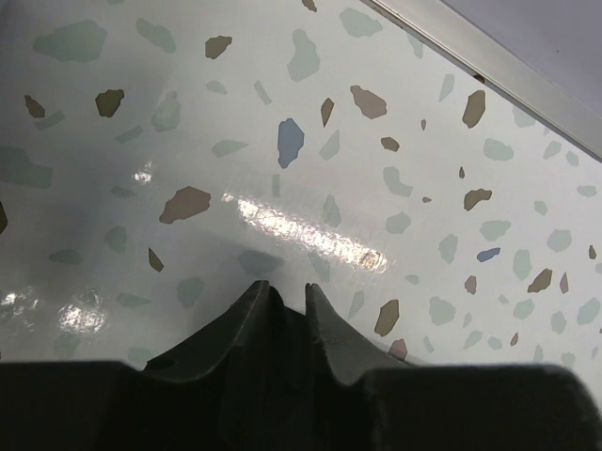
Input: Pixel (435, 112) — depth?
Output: Its depth is about 186 mm.
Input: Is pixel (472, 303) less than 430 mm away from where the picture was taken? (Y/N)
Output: Y
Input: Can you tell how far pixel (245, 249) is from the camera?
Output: Maybe 166 mm.
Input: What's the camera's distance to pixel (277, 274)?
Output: I'd say 172 mm.
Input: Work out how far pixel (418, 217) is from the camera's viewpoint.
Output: 191 mm from the camera.
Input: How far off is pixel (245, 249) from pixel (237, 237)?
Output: It comes to 7 mm.
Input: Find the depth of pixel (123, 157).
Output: Its depth is about 147 mm.
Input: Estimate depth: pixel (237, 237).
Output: Roughly 165 mm from the viewpoint.
